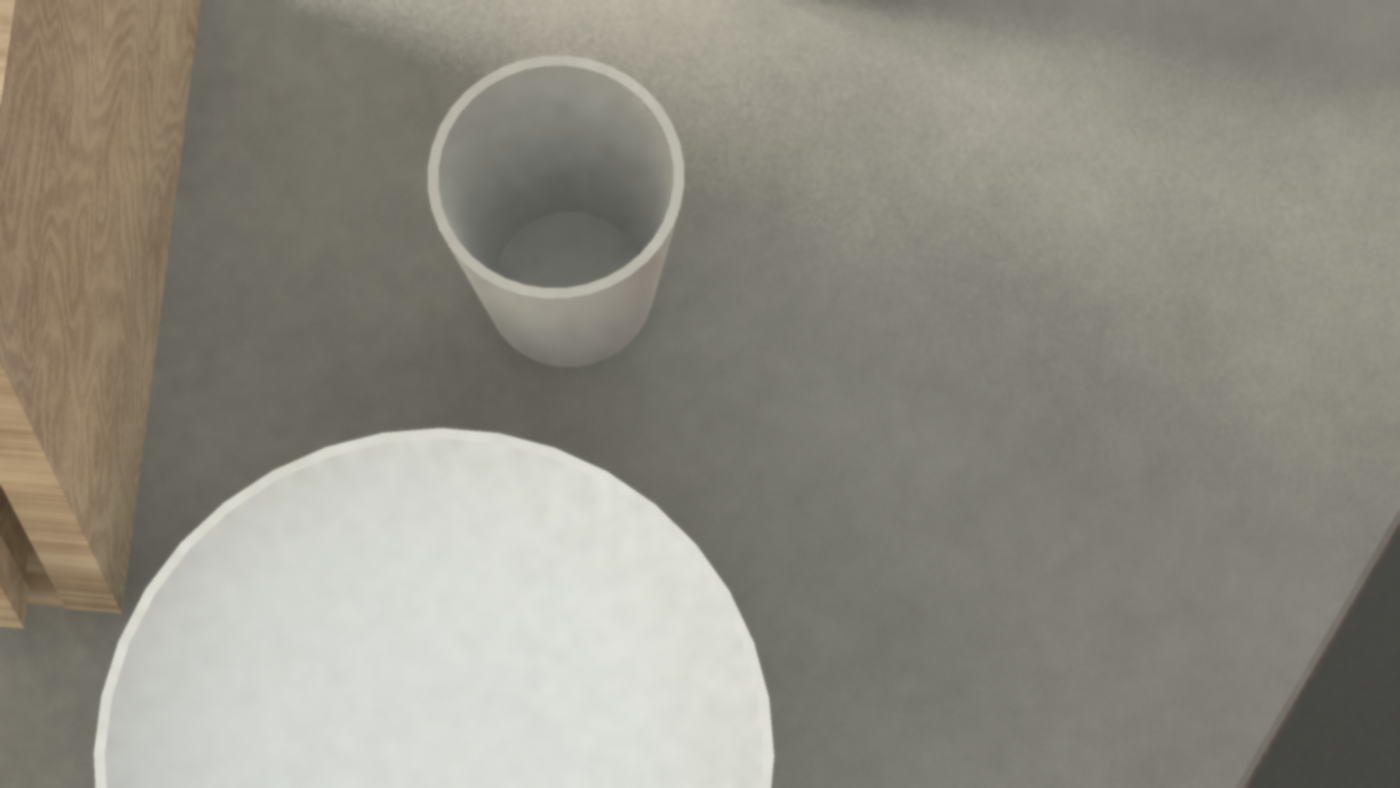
Quick one: depth of the cup seen at [559, 203]?
159 cm.

How far back from the lens is the spot at pixel [1073, 193]?
I'd estimate 160 cm.

Next, the distance between the spot at pixel [124, 362] and the cup seen at [559, 203].
It comes to 15 cm.

Range to the spot at pixel [540, 454]?
About 151 cm.

